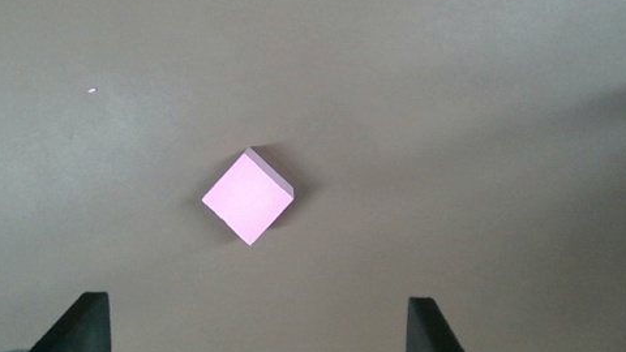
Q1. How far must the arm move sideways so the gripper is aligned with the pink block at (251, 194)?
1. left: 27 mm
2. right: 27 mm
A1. 1. left: 27 mm

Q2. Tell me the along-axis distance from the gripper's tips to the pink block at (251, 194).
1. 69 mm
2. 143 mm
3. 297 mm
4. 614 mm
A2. 3. 297 mm

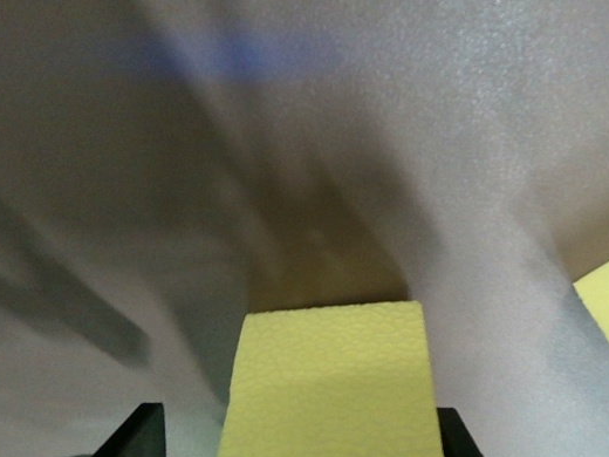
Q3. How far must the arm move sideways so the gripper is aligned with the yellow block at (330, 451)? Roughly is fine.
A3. right: 11 mm

